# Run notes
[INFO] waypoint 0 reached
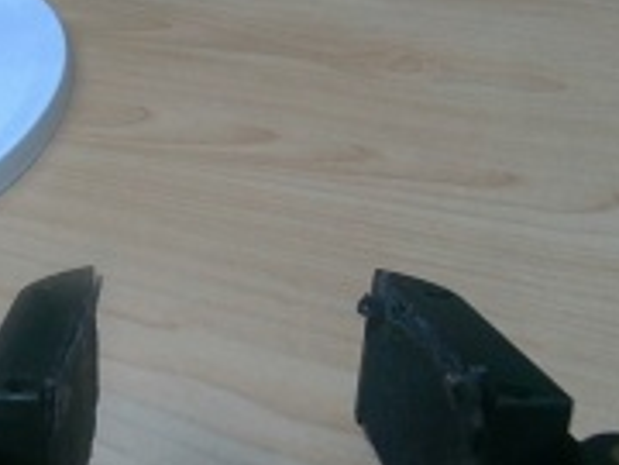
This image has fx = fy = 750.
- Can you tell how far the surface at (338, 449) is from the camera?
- About 19.7 cm.
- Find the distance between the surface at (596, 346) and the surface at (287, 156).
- About 11.8 cm.
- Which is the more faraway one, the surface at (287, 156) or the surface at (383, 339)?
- The surface at (287, 156).
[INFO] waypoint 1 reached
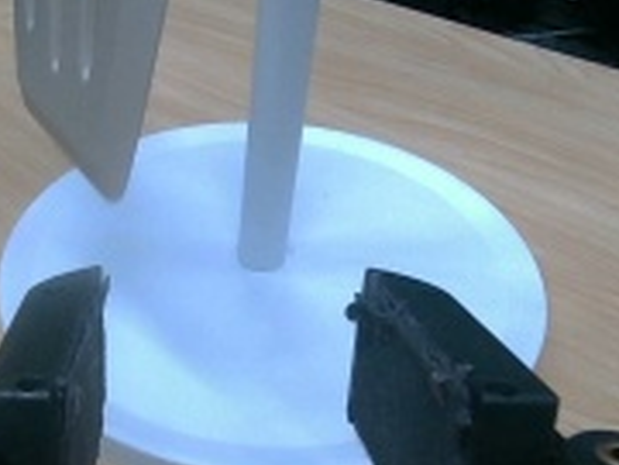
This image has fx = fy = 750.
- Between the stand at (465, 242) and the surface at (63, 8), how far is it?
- About 20.9 cm.
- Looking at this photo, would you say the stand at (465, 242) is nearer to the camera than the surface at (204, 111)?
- Yes.
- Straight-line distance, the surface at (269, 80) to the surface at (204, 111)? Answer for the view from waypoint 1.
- About 17.4 cm.
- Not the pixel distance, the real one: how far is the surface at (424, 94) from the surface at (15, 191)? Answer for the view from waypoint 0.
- About 16.0 cm.
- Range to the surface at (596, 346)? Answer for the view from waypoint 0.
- About 22.6 cm.
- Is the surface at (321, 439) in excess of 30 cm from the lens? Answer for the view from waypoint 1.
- No.
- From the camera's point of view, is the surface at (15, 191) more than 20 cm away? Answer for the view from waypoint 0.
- Yes.
